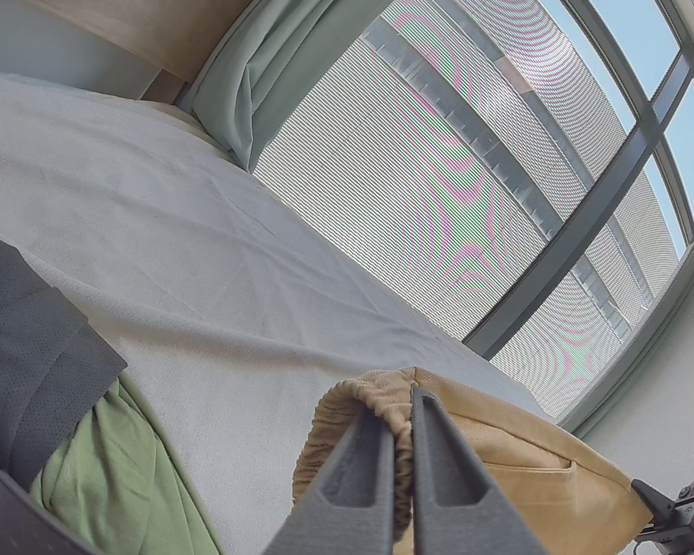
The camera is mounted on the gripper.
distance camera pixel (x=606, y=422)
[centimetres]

Around 136.1 cm.

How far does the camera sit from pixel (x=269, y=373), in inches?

Around 12.0 in.

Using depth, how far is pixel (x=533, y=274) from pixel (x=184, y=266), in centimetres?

Around 144.0 cm.

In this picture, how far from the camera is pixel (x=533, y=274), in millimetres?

Around 1273 mm.

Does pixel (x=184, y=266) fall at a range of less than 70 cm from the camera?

Yes.

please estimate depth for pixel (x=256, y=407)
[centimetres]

Around 25.9 cm.

